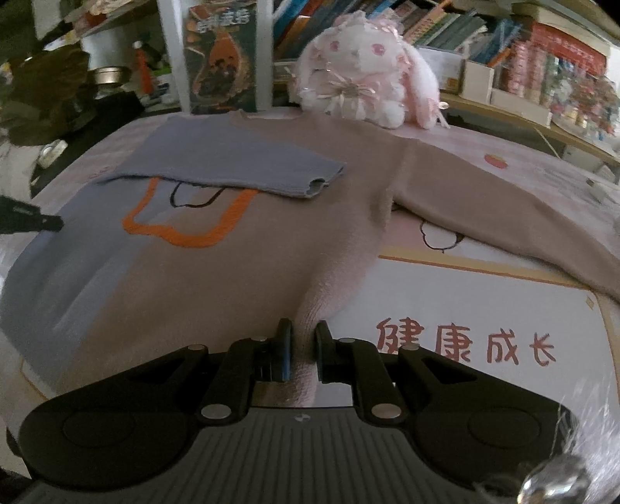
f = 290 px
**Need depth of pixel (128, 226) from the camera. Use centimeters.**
24.5 cm

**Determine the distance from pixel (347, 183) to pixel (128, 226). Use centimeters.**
21.4 cm

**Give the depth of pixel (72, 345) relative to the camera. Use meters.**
0.156 m

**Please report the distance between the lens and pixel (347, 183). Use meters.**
0.261 m

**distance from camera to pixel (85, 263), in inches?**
8.5 in

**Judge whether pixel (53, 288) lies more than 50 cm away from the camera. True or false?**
False

